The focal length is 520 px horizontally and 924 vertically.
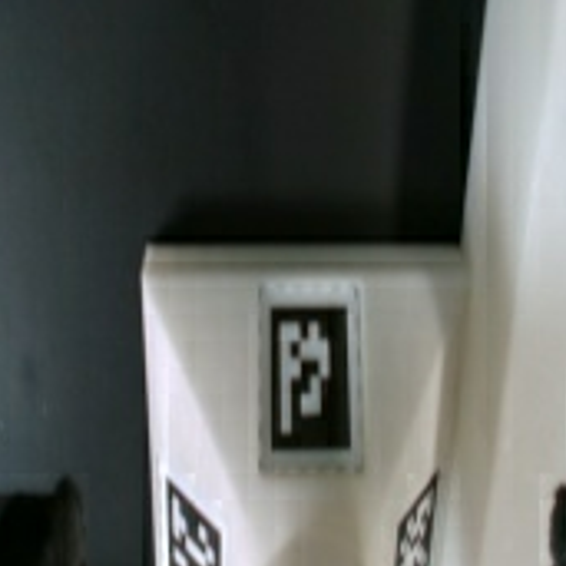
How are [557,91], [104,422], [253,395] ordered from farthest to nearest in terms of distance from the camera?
[104,422] > [253,395] > [557,91]

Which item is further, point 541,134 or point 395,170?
point 395,170

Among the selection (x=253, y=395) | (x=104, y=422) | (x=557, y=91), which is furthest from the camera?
(x=104, y=422)

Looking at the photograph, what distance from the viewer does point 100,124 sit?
131mm

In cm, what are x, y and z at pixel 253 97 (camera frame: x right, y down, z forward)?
(-0.8, -2.7, 13.2)

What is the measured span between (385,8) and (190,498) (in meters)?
0.086

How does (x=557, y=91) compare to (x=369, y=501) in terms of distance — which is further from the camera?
(x=369, y=501)

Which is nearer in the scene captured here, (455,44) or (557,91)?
(557,91)

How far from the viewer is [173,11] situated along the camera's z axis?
0.411ft

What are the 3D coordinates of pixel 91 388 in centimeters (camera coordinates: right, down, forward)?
(-5.5, 1.7, 15.0)

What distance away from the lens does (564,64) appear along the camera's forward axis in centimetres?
10.3

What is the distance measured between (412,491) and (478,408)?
21 mm

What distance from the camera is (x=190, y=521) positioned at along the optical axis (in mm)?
140

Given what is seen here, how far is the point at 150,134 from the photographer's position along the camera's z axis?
0.132 metres

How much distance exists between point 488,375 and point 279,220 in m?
0.057

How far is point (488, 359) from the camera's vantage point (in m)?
0.130

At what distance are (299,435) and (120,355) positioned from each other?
0.176 feet

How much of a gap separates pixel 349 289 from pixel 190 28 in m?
0.054

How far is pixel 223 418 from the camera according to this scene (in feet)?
0.432

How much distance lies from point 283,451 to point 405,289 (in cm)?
3.9

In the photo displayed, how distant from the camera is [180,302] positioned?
0.132m

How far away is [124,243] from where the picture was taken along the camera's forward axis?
0.458 ft

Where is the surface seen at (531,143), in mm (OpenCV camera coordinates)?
(52, -16, 110)
